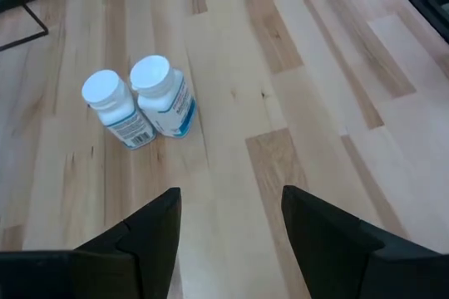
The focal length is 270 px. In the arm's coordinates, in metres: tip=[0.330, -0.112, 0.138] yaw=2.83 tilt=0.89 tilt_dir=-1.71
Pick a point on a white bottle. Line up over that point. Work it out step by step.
White bottle: at (106, 94)
Spot straight below the gripper: (255, 255)
Offset right in the picture ≈ -0.116 m
Offset up in the picture ≈ 0.132 m
Picture right, in the arm's axes = (cos(yaw), sin(yaw)) = (cos(2.83), sin(2.83)) = (-0.952, 0.307)
Picture up, in the arm's axes = (-sin(yaw), cos(yaw)) = (-0.307, -0.952)
Move = offset right · picture right + offset up · picture up = -0.116 · (-0.952, 0.307) + 0.132 · (-0.307, -0.952) = (0.070, -0.161) m
New position = tip + move = (0.330, -0.112) + (0.070, -0.161) = (0.400, -0.273) m
Length of the move = √(0.070² + (-0.161)²) = 0.176 m
Lined up to begin with (within 0.02 m)? 0.176 ≥ 0.02, so no
